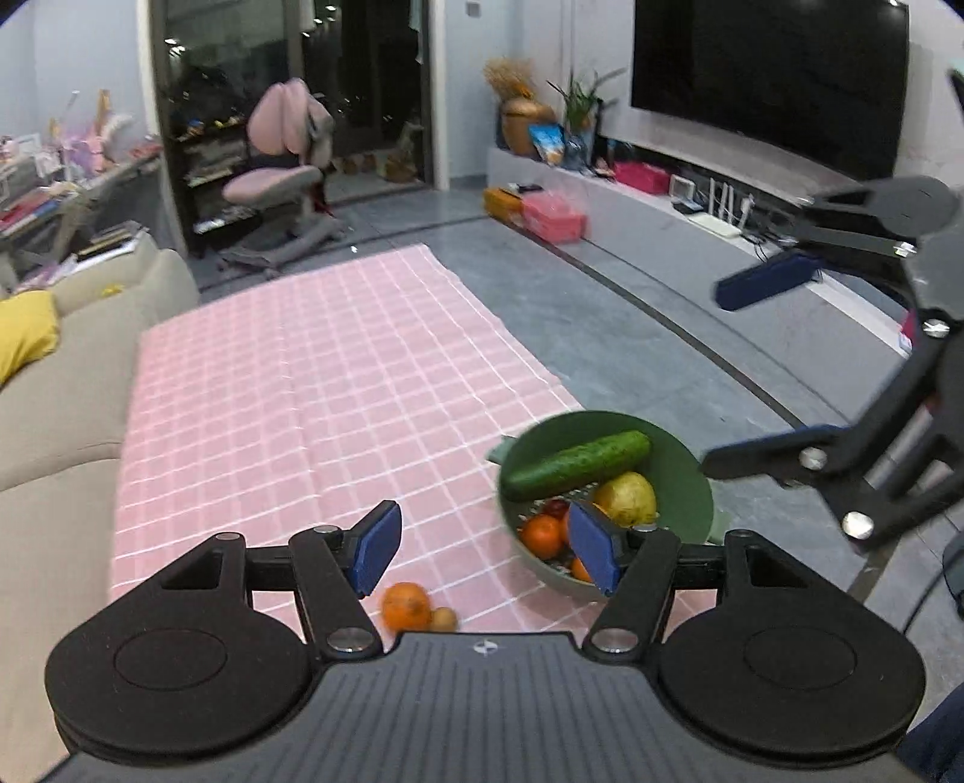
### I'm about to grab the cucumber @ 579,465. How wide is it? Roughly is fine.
Somewhere near 4cm.

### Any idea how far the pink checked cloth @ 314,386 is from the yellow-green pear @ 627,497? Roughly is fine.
I'd say 44cm.

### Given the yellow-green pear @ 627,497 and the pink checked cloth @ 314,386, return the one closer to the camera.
That would be the yellow-green pear.

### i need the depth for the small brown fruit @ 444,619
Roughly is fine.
Close to 35cm.

